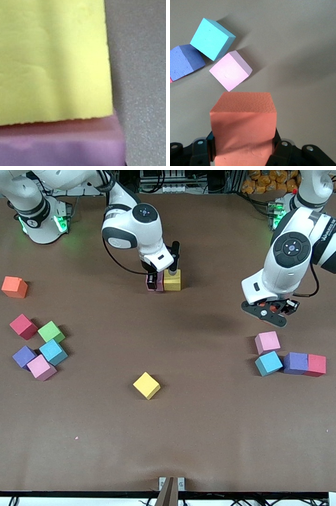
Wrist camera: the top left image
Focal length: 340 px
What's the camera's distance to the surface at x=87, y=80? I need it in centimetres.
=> 11.2
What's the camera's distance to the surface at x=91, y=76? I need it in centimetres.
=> 11.2
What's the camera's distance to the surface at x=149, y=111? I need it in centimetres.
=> 17.7
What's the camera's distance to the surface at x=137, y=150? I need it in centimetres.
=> 18.1
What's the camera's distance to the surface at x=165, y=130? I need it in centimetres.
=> 18.0
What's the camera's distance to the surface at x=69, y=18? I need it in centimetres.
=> 10.8
